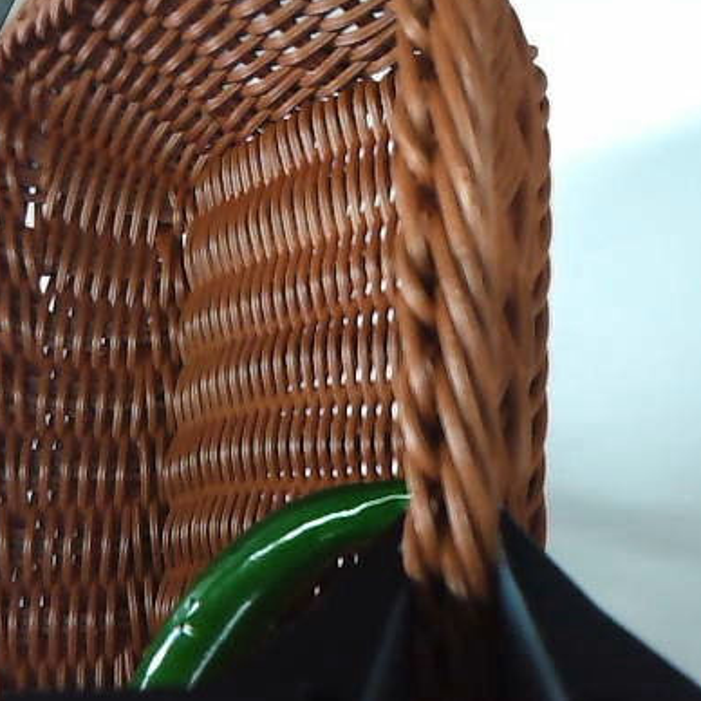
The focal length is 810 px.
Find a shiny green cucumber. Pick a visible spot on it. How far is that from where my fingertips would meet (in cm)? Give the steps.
Where the fingertips would meet: at (452, 534), depth ~ 13.4 cm
Shiny green cucumber: at (268, 579), depth ~ 16.8 cm
Forward = object depth - fingertip depth = 16.8 - 13.4 = 3.4 cm
Right of the fingertips ~ -3.8 cm
Down from the fingertips ~ 1.6 cm
Total distance = sqrt(forward**2 + right**2 + down**2) = sqrt(3.4**2 + (-3.8)**2 + 1.6**2) = 5.3 cm
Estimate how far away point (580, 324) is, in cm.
35.8
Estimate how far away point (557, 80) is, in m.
0.423
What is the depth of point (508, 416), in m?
0.122
